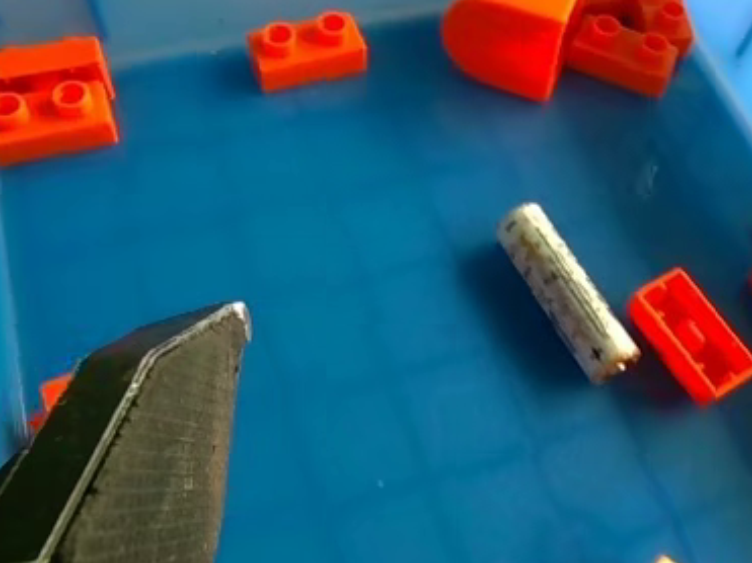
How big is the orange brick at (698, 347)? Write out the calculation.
Physical span ≈ 3.0 cm
Endpoints: (648, 284), (733, 390)
Span in pixels = sqrt((733 - 648)^2 + (390 - 284)^2) = 136 px
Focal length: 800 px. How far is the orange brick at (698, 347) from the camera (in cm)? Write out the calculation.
Distance = focal length * physical span / span in pixels = 800 * 3.0 / 136 = 17.6 cm
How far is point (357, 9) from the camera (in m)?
0.226
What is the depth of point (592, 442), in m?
0.176
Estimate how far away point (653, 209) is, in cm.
20.8
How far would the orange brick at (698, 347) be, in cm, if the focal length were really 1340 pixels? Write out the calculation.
Distance = focal length * physical span / span in pixels = 1340 * 3.0 / 136 = 29.6 cm
